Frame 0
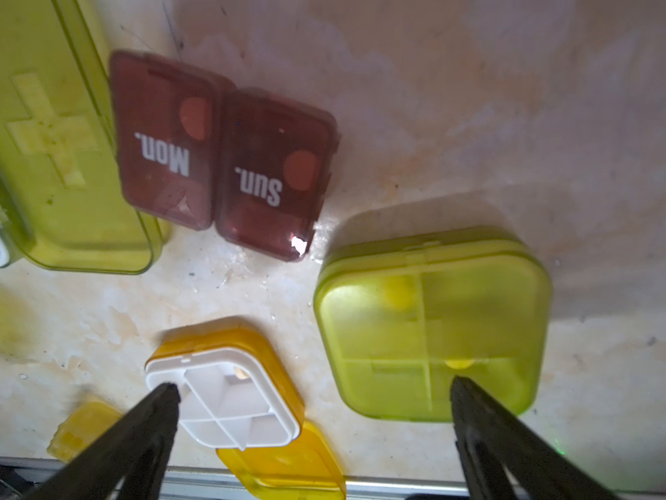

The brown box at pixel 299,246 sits 3.2 inches from the camera.
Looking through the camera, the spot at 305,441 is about 6.6 inches away.
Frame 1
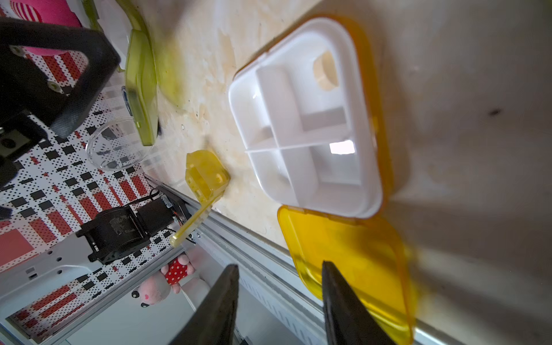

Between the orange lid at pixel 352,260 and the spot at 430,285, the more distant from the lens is the orange lid at pixel 352,260.
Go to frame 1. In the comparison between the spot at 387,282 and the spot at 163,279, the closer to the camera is the spot at 387,282.
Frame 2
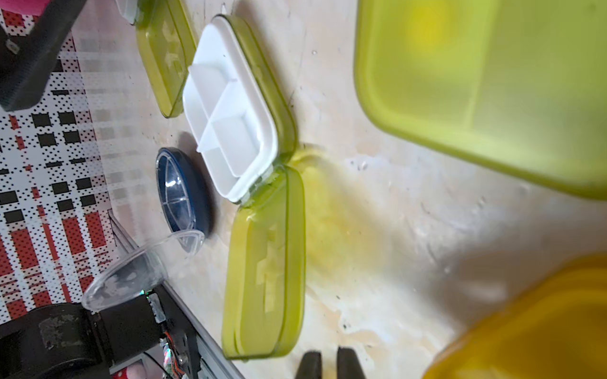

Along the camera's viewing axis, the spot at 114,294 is 7.8 inches out.
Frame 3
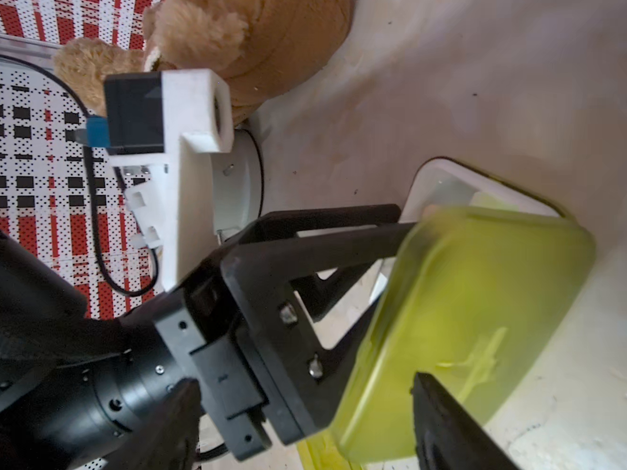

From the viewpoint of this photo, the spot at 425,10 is 6.3 inches away.
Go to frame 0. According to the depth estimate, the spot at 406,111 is 3.3 inches from the camera.
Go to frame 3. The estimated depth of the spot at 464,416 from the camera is 3.2 inches.
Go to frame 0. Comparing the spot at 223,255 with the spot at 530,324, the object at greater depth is the spot at 223,255.
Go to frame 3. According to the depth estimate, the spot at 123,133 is 5.1 inches from the camera.
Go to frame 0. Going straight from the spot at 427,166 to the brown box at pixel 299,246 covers 1.8 inches.
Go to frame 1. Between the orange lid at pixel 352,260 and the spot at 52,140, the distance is 31.6 inches.
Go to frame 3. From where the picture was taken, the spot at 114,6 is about 18.9 inches away.
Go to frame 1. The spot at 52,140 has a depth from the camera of 21.1 inches.
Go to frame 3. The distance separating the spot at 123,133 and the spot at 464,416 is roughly 5.9 inches.
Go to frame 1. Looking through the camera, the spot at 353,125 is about 2.4 inches away.
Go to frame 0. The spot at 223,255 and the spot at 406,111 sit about 3.3 inches from each other.
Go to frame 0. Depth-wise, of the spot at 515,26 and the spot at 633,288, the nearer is the spot at 515,26.
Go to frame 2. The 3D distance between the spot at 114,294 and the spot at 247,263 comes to 4.0 inches.
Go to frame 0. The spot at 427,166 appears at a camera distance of 3.5 inches.
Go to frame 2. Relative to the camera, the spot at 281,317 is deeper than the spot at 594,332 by 2.0 inches.
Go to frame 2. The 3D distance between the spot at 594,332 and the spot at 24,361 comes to 16.8 inches.
